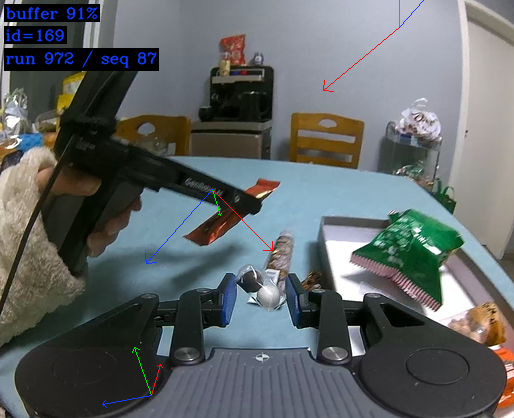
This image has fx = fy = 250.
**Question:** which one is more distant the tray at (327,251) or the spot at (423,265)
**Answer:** tray at (327,251)

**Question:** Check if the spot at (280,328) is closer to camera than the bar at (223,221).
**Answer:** Yes

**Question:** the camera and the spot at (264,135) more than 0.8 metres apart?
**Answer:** Yes

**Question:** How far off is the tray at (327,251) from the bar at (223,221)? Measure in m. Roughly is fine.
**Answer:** 0.11

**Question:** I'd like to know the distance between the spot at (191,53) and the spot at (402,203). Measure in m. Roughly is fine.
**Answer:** 1.58

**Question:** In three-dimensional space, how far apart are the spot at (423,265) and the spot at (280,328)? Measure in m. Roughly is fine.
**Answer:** 0.15

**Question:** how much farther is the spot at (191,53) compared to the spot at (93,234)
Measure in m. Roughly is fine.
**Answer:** 1.23

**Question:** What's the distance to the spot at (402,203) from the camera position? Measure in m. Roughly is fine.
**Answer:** 0.48

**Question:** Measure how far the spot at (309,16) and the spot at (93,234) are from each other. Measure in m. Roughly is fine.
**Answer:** 1.62

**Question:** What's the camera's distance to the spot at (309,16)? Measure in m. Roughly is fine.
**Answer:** 1.16

